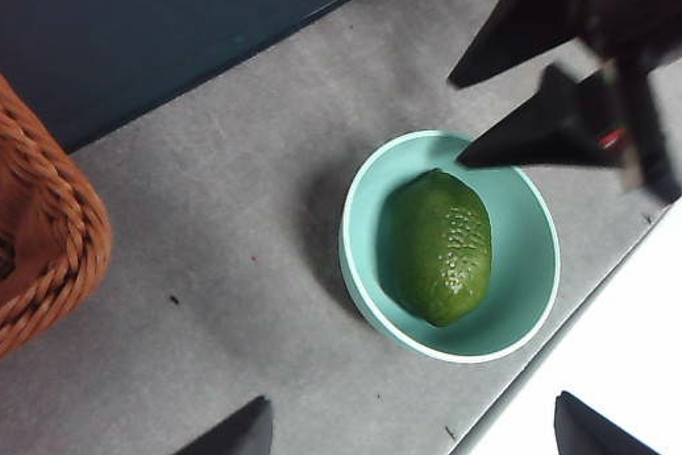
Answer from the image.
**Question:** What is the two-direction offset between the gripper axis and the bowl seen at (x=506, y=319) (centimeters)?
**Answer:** 4.7 cm right and 6.7 cm down

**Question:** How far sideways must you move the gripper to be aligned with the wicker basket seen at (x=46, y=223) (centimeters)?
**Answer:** 14.2 cm left

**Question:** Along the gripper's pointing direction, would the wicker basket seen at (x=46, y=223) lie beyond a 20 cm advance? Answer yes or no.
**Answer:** no

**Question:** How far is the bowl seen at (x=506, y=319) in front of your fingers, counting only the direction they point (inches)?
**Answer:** approx. 7.2 in

